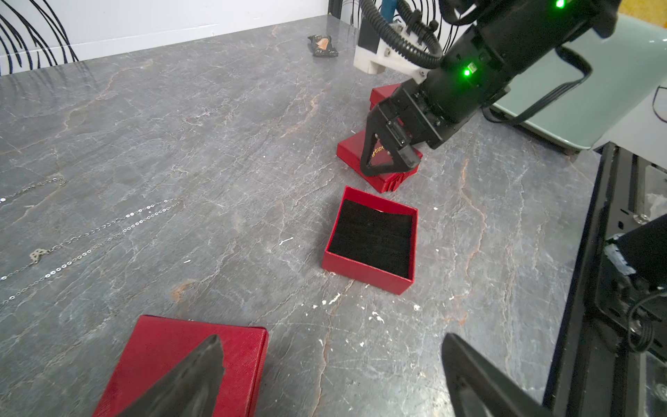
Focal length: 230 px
1. Is point 153,101 nearer than 0.6 metres to the camera or not?
Yes.
2. Please compute the straight-line distance between point 387,218 and point 418,159. (Unit: metres)
0.066 metres.
3. In terms of distance from the camera, does point 143,350 exceed point 81,94?
No.
4. Tell me how far into the scene point 495,38 sits, measured from the camera. (Unit: metres)
0.173 metres.
5. Judging by depth only, is point 387,218 nearer to the viewer than point 299,325?
No.
